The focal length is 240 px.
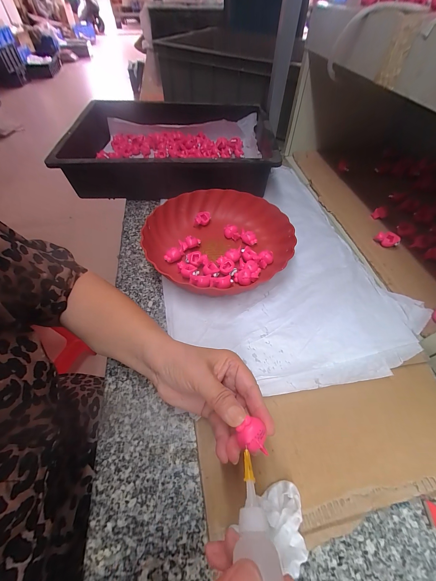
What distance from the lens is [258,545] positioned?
12.9cm

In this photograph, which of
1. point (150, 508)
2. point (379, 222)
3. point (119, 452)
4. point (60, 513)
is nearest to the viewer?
point (150, 508)

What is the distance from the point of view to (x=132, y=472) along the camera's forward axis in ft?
0.798

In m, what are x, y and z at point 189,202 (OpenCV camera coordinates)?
(-0.057, -0.173, 0.463)

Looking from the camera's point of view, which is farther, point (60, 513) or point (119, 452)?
point (60, 513)

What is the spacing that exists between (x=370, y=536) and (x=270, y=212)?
0.438m

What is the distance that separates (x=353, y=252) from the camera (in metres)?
0.428

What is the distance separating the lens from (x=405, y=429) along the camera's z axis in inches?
10.17

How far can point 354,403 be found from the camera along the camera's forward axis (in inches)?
10.50

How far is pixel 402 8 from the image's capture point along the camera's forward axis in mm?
304

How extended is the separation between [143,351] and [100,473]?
0.130 m

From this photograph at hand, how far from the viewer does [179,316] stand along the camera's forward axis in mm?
345

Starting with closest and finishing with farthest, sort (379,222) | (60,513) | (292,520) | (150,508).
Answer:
(292,520), (150,508), (60,513), (379,222)

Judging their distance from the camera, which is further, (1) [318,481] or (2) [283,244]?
(2) [283,244]

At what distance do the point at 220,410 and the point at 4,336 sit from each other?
0.232m

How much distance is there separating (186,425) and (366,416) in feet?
0.659

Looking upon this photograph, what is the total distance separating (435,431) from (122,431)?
348 millimetres

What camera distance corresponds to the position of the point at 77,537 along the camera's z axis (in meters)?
0.281

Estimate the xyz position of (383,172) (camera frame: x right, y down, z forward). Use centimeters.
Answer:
(40.0, -28.5, 56.9)

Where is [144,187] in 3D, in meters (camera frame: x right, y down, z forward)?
(-0.159, -0.223, 0.507)

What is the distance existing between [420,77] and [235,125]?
467mm

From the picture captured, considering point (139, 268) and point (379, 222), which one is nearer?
point (139, 268)

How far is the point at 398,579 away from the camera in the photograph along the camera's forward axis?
203 mm
